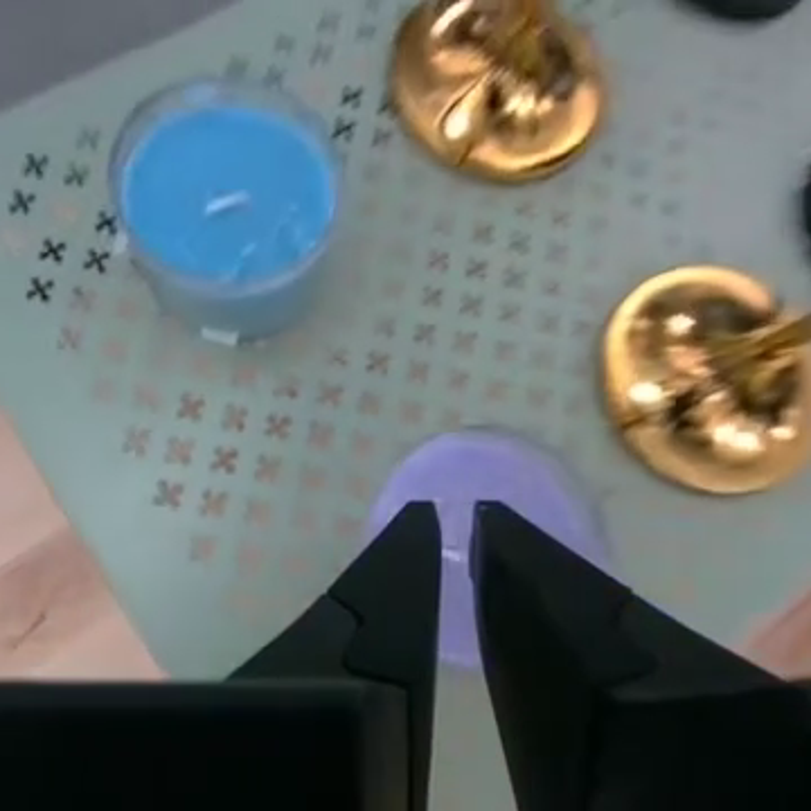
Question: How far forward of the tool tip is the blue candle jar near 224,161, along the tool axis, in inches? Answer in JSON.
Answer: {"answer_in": 3.2}

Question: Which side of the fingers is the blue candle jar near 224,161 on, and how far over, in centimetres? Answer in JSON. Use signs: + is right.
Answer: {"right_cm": -4.9}

